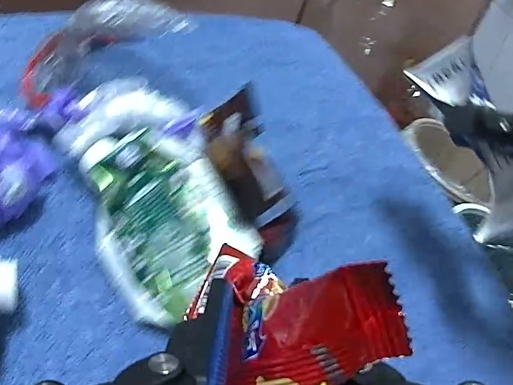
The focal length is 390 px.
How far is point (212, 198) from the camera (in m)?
0.217
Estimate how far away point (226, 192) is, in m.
0.221
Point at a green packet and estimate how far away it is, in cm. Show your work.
Location: (167, 214)
Opposite edges: (99, 257), (219, 177)
Apparent span = √((219 − 99)² + (257 − 177)²) = 144 px
Real span ≈ 8.4 cm
Depth = focal length × real span ÷ apparent span = 390 × 8.4 ÷ 144 = 22.8 cm
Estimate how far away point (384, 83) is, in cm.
105.8
